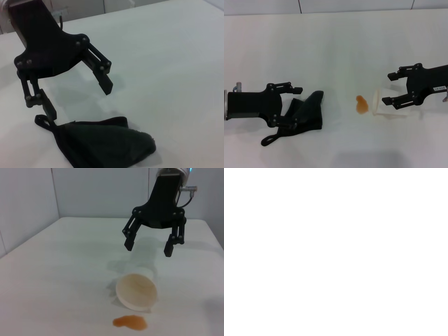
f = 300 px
The distance from the camera to the rag at x=106, y=149 is 36 cm.
By my estimate, the surface at x=105, y=15 is 74 cm from the camera.
In this image, the depth of the surface at x=11, y=92 is roughly 51 cm.
The distance between the camera and the surface at x=53, y=140 comes out to 41 cm.
Between the surface at x=198, y=10 and the surface at x=194, y=113, the one lying at greater depth is the surface at x=198, y=10.
The distance from the camera to the surface at x=10, y=129 is 44 cm.
distance from the rag at x=106, y=149 to the surface at x=11, y=92 is roughly 23 cm
The distance between the lens and the surface at x=64, y=138 is 40 cm.
